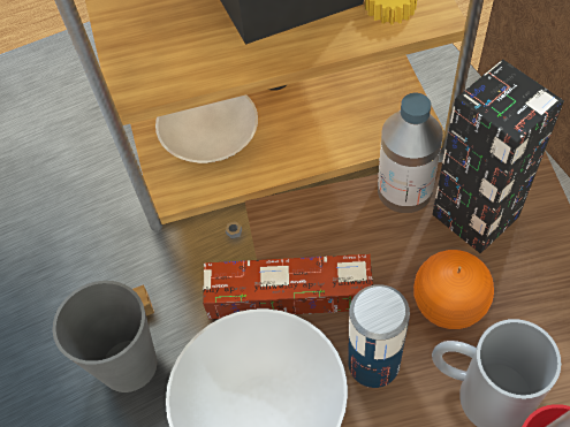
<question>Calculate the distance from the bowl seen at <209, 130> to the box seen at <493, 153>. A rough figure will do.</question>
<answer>approx. 37 cm</answer>
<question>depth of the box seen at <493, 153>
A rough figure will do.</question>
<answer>approx. 69 cm</answer>
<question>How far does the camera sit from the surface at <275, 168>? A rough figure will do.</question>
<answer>approx. 89 cm</answer>
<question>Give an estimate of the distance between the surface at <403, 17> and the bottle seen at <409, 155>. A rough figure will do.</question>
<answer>approx. 14 cm</answer>
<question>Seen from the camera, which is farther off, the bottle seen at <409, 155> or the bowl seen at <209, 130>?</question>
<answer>the bowl</answer>
